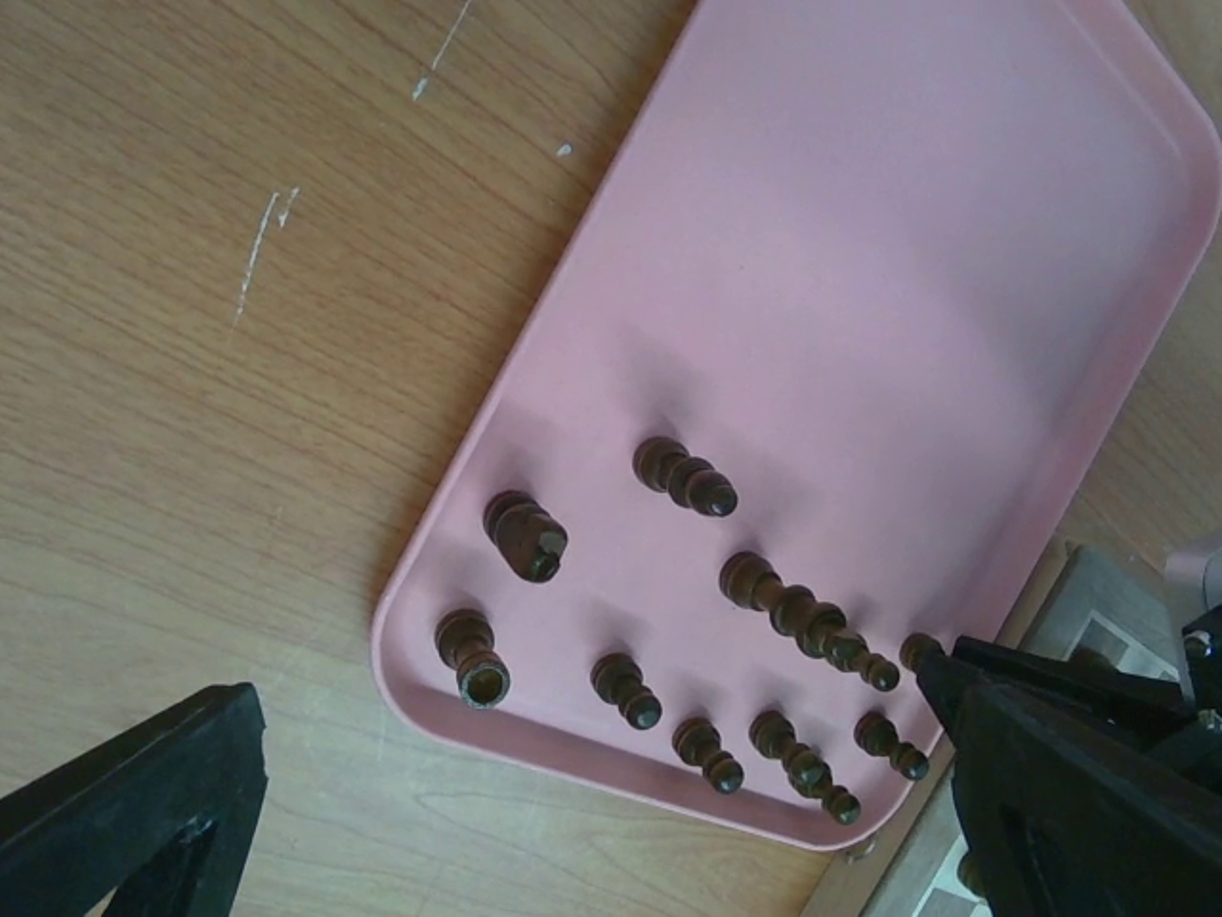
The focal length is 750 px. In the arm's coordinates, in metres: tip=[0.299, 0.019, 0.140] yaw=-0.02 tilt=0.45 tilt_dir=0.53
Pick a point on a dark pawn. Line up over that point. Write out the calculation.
Dark pawn: pixel (617, 682)
Spot straight below the gripper: (446, 512)
Offset right in the picture ≈ 0.050 m
Offset up in the picture ≈ -0.061 m
Picture right, in the arm's axes = (cos(yaw), sin(yaw)) = (cos(-0.02), sin(-0.02)) = (1.000, -0.020)
Picture up, in the arm's axes = (-sin(yaw), cos(yaw)) = (0.020, 1.000)
Move = offset right · picture right + offset up · picture up = 0.050 · (1.000, -0.020) + (-0.061) · (0.020, 1.000) = (0.049, -0.062) m
New position = tip + move = (0.299, 0.019) + (0.049, -0.062) = (0.348, -0.043) m
Distance to move = √(0.049² + (-0.062)²) = 0.079 m
Lined up before moving (within 0.02 m)? 0.079 ≥ 0.02, so no
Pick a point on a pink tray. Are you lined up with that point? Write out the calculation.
Pink tray: pixel (884, 253)
Spot straight below the gripper: (446, 512)
Offset right in the picture ≈ 0.148 m
Offset up in the picture ≈ 0.070 m
Picture right, in the arm's axes = (cos(yaw), sin(yaw)) = (cos(-0.02), sin(-0.02)) = (1.000, -0.020)
Picture up, in the arm's axes = (-sin(yaw), cos(yaw)) = (0.020, 1.000)
Move = offset right · picture right + offset up · picture up = 0.148 · (1.000, -0.020) + 0.070 · (0.020, 1.000) = (0.149, 0.067) m
New position = tip + move = (0.299, 0.019) + (0.149, 0.067) = (0.448, 0.086) m
Distance to move = √(0.149² + 0.067²) = 0.163 m
Lined up (within 0.02 m)? 0.163 ≥ 0.02, so no
